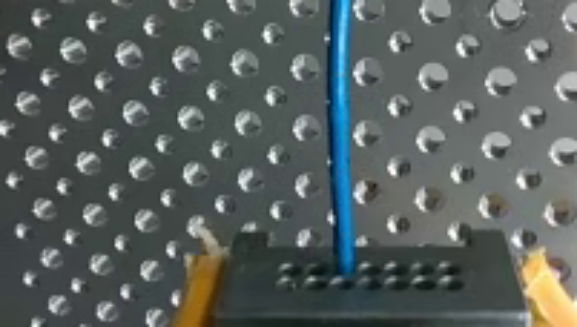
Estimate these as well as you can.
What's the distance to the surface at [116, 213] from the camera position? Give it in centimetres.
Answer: 31
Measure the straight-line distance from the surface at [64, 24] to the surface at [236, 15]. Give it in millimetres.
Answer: 61
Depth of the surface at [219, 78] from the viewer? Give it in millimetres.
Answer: 278
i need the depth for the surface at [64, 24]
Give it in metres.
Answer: 0.29
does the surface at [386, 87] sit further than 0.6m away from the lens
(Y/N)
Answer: N.
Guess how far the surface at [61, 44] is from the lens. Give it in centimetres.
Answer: 29
